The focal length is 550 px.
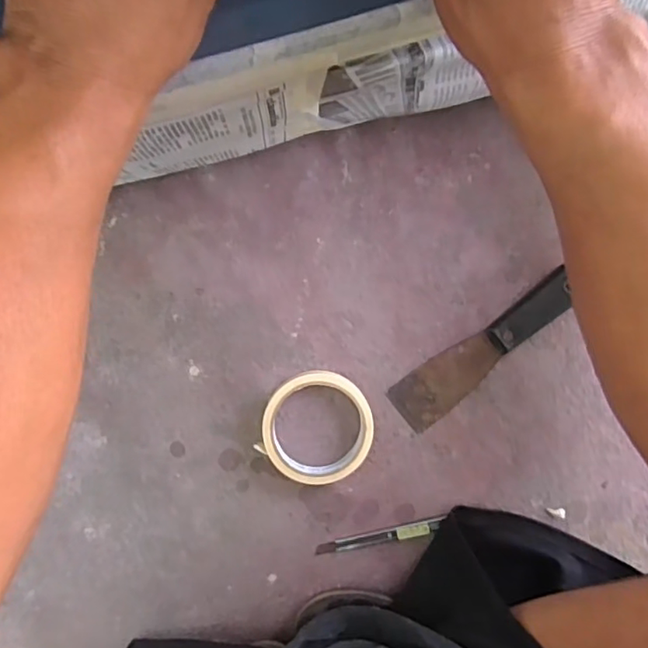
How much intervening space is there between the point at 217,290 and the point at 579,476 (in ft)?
1.194

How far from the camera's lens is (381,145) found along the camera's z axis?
0.472 meters

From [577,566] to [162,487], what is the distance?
1.234 feet

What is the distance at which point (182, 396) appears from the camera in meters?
0.479

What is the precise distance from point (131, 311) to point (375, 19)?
0.312 meters

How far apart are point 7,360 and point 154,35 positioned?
0.125m

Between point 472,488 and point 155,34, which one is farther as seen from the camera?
point 472,488

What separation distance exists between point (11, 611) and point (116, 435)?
18.5 cm

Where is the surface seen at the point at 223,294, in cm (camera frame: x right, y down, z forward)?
(-8.6, -2.6, 47.6)

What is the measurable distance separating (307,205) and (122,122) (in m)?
0.275

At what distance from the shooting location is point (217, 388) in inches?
18.90

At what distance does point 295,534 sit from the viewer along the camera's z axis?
493 millimetres

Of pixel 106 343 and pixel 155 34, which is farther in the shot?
pixel 106 343

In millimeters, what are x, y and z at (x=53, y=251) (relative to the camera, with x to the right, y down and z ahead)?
(-95, -25, 194)

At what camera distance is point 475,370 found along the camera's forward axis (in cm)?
48.8

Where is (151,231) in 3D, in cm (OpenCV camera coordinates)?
(-14.6, -7.9, 47.0)

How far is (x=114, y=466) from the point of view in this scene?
0.480 m

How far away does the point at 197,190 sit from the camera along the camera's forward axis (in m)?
0.469

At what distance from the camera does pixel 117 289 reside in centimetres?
47.2

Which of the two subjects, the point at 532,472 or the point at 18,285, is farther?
the point at 532,472

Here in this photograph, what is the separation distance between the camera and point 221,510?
0.489 m
